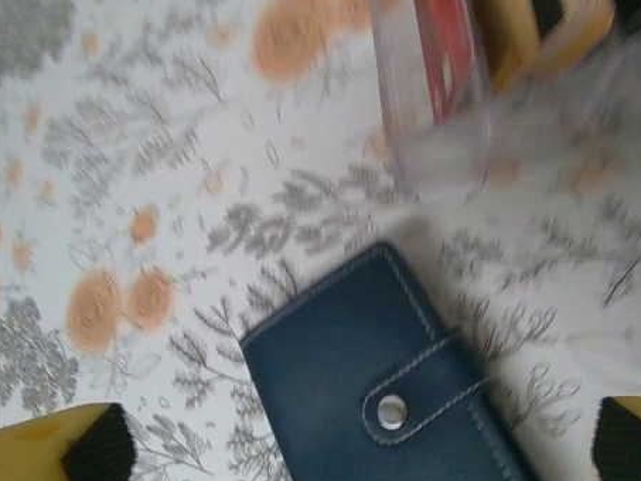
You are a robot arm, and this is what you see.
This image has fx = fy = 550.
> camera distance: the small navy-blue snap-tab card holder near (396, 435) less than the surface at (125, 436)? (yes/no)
No
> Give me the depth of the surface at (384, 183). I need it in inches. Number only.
8.4
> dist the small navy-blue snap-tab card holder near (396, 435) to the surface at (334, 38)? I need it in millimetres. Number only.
162
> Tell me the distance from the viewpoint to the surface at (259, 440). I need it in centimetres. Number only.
22.7
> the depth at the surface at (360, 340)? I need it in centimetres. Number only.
18.6
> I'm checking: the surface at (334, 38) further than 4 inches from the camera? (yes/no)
Yes
